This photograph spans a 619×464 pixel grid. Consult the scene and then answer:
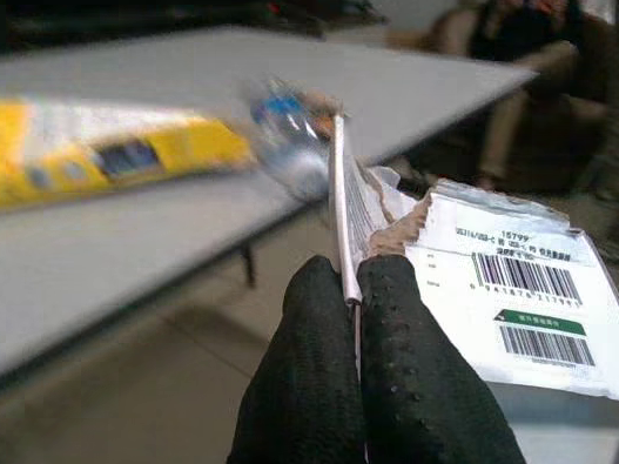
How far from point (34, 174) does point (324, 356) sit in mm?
313

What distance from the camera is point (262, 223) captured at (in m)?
0.322

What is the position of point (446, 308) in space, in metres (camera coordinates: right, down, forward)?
(0.038, 0.021, 0.132)

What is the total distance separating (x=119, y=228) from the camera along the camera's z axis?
0.303 metres

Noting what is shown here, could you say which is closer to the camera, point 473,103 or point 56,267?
point 56,267

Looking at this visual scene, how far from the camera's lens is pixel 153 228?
1.001 feet

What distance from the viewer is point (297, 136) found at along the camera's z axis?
360 millimetres

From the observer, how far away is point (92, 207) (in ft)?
1.055

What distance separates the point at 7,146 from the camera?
1.086 ft

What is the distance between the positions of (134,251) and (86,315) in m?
0.055

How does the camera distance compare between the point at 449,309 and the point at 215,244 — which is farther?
the point at 215,244

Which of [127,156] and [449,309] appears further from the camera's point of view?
[127,156]

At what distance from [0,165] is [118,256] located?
0.365ft

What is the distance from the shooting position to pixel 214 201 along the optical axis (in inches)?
13.26

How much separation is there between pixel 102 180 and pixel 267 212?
0.116 metres

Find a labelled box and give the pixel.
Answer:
(524,321)

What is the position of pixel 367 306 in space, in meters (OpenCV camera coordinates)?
(0.009, 0.012, 0.078)

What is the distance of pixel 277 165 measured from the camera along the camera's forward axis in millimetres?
351
